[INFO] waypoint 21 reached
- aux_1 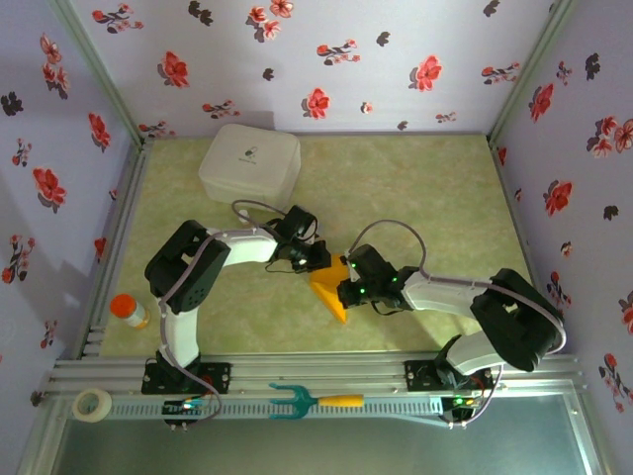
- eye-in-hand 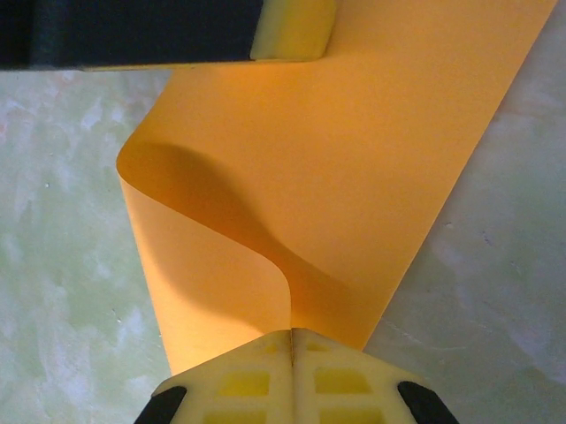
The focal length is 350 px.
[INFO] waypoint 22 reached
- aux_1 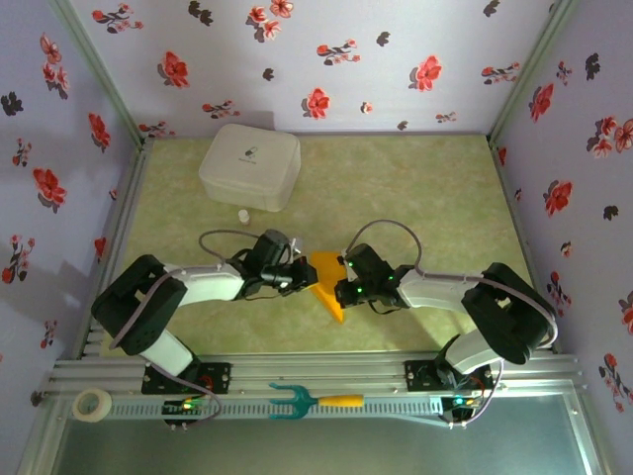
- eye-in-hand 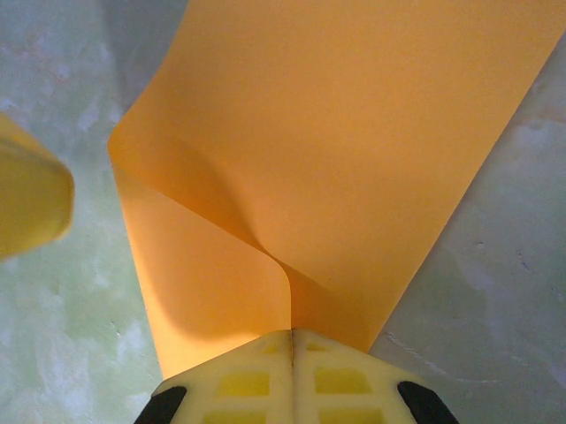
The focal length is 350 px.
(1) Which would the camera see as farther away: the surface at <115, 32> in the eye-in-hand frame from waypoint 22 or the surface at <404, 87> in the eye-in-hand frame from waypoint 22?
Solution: The surface at <115, 32> in the eye-in-hand frame from waypoint 22.
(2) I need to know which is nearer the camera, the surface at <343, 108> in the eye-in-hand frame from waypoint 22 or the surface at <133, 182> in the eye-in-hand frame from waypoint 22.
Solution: The surface at <343, 108> in the eye-in-hand frame from waypoint 22.
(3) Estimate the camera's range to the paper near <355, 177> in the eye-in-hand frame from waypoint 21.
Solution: 9.3 cm.
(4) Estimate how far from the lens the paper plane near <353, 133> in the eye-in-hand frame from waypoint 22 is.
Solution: 8.7 cm.
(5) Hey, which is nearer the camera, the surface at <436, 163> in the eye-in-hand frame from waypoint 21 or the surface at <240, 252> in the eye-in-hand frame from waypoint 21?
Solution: The surface at <436, 163> in the eye-in-hand frame from waypoint 21.
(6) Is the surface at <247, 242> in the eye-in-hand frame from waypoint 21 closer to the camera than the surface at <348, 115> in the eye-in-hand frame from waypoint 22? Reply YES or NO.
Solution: NO.
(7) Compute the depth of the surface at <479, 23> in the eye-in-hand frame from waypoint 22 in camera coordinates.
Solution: 7.6 cm.
